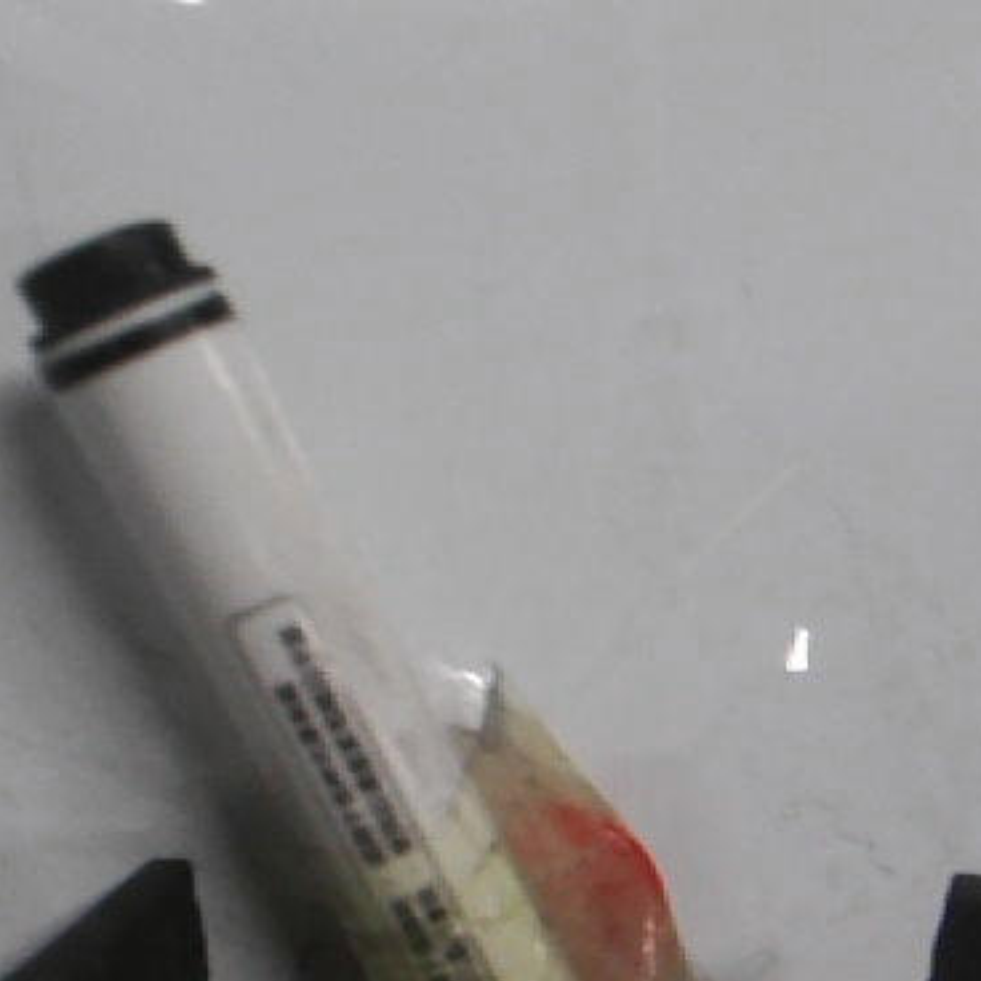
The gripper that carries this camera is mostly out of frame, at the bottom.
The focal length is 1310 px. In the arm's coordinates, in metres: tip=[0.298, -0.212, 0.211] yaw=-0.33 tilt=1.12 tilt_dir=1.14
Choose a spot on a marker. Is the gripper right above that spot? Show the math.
Marker: pixel (251, 614)
Going straight down, the gripper lands at: (564, 965)
Gap right in the picture ≈ -0.032 m
Gap up in the picture ≈ 0.014 m
Picture right, in the arm's axes = (cos(yaw), sin(yaw)) = (cos(-0.33), sin(-0.33)) = (0.946, -0.324)
Picture up, in the arm's axes = (-sin(yaw), cos(yaw)) = (0.324, 0.946)
Move = gap right × picture right + gap up × picture up = -0.032 × (0.946, -0.324) + 0.014 × (0.324, 0.946) = (-0.026, 0.024) m
Goal = tip + move = (0.298, -0.212) + (-0.026, 0.024) = (0.272, -0.188) m
Distance to move = √((-0.026)² + 0.024²) = 0.035 m
Lined up (within 0.02 m)? 0.035 ≥ 0.02, so no
